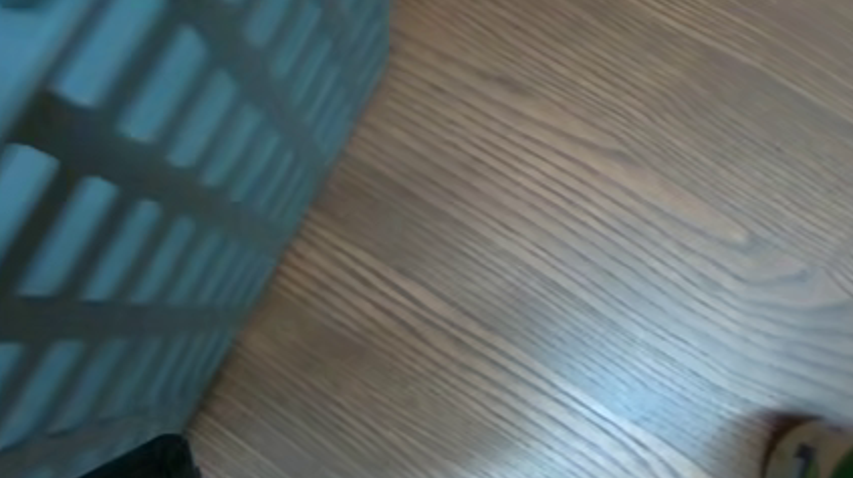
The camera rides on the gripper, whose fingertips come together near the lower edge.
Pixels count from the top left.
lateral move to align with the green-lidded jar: right by 13 cm
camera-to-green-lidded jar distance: 28 cm
